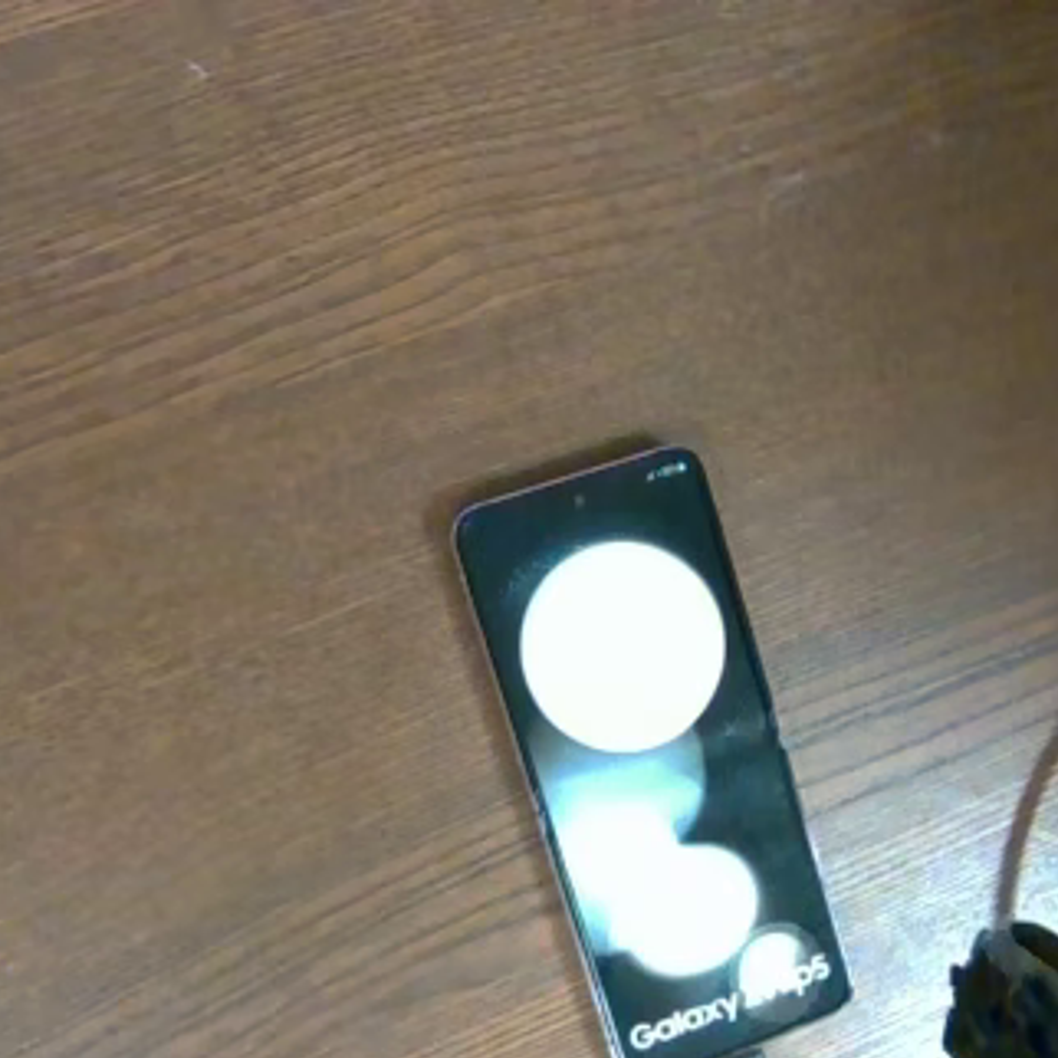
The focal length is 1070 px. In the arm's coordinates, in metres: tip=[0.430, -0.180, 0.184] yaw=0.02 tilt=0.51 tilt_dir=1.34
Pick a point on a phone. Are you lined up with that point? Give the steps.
Phone: at (593, 553)
Spot straight below the gripper: (384, 746)
Gap right in the picture: about 0.054 m
Gap up in the picture: about 0.052 m
Picture right, in the arm's axes = (cos(yaw), sin(yaw)) = (cos(0.02), sin(0.02)) = (1.000, 0.020)
Picture up, in the arm's axes = (-sin(yaw), cos(yaw)) = (-0.020, 1.000)
Move = gap right * picture right + gap up * picture up = 0.054 * (1.000, 0.020) + 0.052 * (-0.020, 1.000) = (0.053, 0.053) m
New position = tip + move = (0.430, -0.180) + (0.053, 0.053) = (0.483, -0.127) m
Distance to move = sqrt(0.053^2 + 0.053^2) = 0.075 m
Lined up (within 0.02 m)? 0.075 >= 0.02, so no
